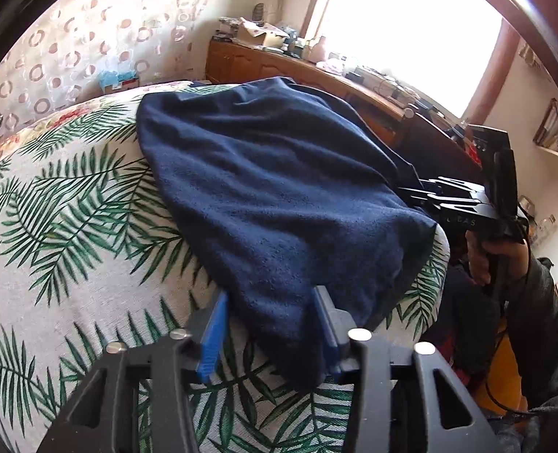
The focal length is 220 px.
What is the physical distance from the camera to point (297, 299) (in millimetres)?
109

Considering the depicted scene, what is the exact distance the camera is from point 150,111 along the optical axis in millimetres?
182

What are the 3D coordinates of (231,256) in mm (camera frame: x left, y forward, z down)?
(25, 116, 16)

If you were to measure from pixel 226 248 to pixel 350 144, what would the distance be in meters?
0.15

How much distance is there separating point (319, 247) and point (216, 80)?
206.9 centimetres

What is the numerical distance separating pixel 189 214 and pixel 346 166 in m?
0.13

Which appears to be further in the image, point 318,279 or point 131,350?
point 318,279

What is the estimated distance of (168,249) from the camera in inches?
5.09

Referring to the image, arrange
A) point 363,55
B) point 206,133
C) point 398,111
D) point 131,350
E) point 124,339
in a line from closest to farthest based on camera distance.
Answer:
point 131,350, point 124,339, point 206,133, point 398,111, point 363,55

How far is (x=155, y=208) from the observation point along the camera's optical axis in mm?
145

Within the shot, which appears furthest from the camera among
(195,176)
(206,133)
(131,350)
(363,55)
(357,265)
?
(363,55)

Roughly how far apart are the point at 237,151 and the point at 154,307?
131 mm

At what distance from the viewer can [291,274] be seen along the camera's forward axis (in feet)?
0.38

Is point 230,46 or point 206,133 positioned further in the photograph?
point 230,46

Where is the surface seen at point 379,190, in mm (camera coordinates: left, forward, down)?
(-90, 186, -33)

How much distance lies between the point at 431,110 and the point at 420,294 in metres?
1.34

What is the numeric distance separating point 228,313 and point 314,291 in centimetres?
4.9

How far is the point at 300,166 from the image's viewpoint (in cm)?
17.4

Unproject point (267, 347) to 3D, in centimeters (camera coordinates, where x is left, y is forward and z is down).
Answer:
(0.6, 10.1, 6.0)

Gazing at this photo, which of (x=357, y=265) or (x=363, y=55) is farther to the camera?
(x=363, y=55)

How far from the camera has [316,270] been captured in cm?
12.2

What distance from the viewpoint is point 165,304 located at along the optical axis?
10.7 centimetres

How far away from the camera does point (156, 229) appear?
135mm
